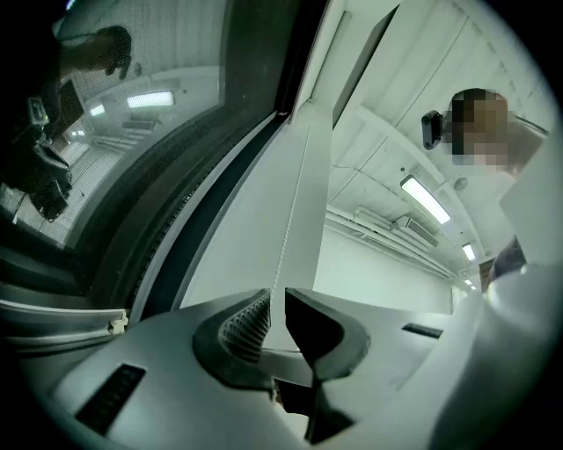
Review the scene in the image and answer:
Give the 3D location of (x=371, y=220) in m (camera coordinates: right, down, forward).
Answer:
(1.621, -0.082, 2.131)

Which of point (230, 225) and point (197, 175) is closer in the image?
point (197, 175)

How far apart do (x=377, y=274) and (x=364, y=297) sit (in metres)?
0.59

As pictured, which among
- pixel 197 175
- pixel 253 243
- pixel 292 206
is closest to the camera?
pixel 197 175

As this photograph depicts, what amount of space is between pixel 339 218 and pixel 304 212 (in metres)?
1.96

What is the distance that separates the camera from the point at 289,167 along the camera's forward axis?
39.7 centimetres

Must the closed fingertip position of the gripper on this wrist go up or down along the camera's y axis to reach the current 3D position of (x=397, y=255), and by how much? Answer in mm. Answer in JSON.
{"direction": "down", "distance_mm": 656}

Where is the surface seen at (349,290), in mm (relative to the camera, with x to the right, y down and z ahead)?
(1180, 1147, 2025)

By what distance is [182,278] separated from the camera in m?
0.18

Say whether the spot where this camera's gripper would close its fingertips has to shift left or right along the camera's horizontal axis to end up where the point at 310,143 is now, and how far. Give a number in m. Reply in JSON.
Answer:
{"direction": "right", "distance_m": 0.110}

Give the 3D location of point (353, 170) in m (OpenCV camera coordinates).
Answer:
(1.026, -0.775, 1.700)

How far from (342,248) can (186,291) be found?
2.50m

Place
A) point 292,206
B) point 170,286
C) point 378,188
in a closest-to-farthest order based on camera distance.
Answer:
point 170,286, point 292,206, point 378,188

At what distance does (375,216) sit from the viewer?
2.15 metres

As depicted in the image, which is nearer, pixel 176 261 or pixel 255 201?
pixel 176 261

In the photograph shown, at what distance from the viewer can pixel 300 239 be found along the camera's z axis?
11.68 inches

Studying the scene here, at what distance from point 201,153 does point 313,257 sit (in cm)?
30.5

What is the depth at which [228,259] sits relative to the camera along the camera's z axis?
245mm

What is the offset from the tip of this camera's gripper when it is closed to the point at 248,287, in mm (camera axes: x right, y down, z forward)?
(-70, 65, 121)

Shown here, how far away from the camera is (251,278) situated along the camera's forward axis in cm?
24.0

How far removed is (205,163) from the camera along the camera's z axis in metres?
0.22

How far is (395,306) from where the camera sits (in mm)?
2064

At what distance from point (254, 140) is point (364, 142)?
167.2cm

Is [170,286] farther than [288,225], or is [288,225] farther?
[288,225]

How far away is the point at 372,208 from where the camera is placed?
2122mm

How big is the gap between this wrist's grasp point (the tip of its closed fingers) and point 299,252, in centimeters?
17.6

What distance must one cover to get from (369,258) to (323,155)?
2658 mm
